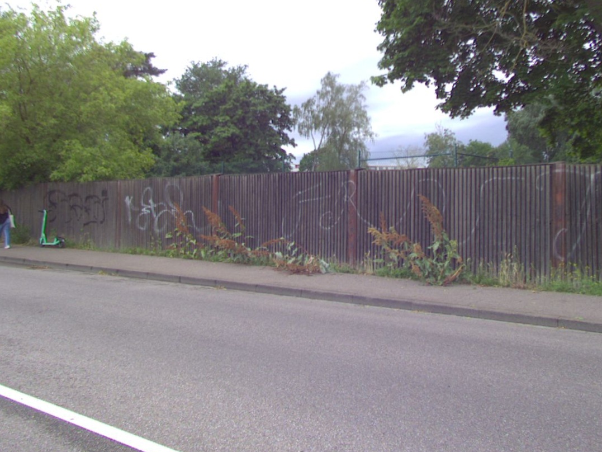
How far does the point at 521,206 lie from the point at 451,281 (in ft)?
5.79

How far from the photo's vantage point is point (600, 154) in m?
21.6

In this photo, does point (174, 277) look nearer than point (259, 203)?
Yes

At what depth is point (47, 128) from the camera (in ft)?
62.7

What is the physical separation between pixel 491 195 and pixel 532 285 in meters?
1.67

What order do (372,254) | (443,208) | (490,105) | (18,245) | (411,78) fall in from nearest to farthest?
(443,208), (372,254), (411,78), (490,105), (18,245)

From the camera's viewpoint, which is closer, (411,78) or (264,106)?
(411,78)

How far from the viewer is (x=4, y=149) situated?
17.0 meters

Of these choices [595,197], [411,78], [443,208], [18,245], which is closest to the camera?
[595,197]

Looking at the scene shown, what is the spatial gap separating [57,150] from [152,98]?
14.2 ft

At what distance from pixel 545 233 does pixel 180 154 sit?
51.8 meters

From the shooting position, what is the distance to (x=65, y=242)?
1712 centimetres

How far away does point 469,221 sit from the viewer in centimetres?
1020

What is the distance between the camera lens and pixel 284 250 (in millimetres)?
12683

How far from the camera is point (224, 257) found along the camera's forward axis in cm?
1365

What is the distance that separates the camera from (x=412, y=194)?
35.6 feet

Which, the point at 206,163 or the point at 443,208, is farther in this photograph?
the point at 206,163

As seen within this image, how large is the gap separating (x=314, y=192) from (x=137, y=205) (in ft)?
20.1

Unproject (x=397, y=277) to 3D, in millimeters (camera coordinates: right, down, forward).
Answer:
(1812, 923, 10548)

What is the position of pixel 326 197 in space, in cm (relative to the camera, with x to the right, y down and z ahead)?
(56, -61, 1197)

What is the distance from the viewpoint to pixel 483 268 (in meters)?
9.92

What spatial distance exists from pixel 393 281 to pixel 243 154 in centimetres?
5670

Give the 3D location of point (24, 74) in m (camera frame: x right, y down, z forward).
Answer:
(-8.97, -4.78, 17.82)
